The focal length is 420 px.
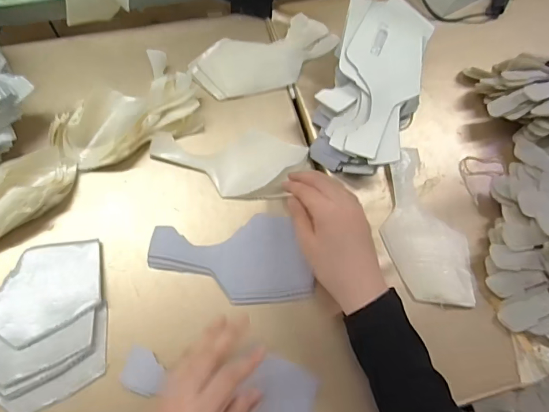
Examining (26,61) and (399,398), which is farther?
(26,61)

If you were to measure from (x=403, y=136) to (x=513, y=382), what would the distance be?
28.1 centimetres

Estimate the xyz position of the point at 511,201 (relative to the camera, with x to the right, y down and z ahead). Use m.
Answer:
(0.257, -0.008, 0.492)

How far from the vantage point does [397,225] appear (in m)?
0.494

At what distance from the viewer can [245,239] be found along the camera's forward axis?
1.543 ft

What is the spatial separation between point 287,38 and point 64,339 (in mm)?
449

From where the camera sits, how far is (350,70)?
0.493 m

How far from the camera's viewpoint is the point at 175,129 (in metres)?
0.481

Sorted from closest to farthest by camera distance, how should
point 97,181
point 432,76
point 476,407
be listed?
point 97,181, point 432,76, point 476,407

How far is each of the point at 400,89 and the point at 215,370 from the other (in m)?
0.364

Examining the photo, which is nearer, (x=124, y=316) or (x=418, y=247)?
(x=124, y=316)

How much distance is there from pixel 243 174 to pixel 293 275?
12.5 cm

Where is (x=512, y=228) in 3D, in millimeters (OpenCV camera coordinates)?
(248, 21, 475)

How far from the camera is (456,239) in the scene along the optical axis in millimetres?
497

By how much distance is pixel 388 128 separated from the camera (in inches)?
19.42

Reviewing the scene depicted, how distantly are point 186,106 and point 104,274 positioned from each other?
0.695 ft

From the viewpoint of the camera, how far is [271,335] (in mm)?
444

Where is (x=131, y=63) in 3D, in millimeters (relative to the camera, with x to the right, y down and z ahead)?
(-189, -188, 523)

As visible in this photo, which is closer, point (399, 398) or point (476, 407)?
point (399, 398)

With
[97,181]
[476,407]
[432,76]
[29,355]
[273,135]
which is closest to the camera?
[29,355]

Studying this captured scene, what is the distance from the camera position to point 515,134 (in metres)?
0.549

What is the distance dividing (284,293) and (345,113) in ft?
0.706

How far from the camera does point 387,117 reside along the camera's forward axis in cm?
49.6
